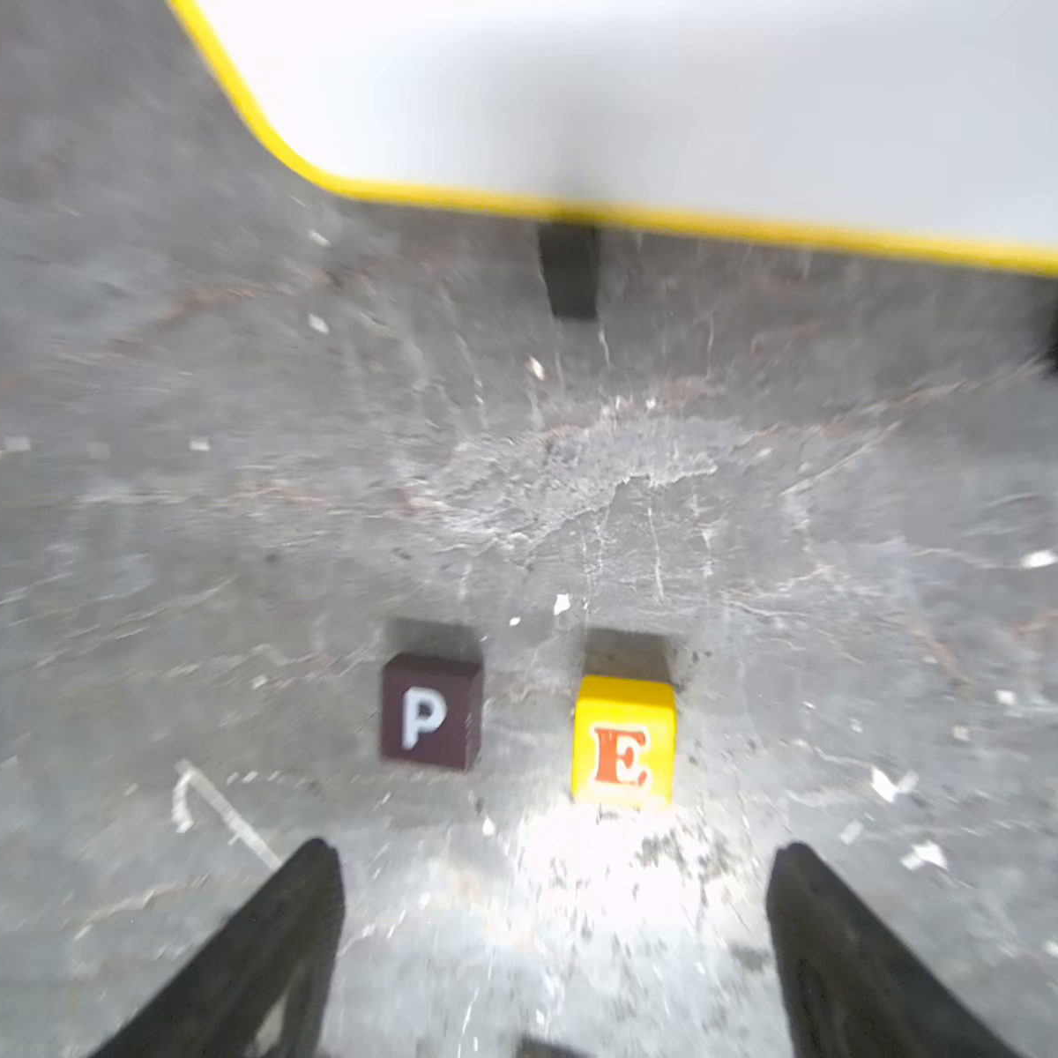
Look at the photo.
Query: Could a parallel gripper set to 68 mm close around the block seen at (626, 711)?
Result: Yes.
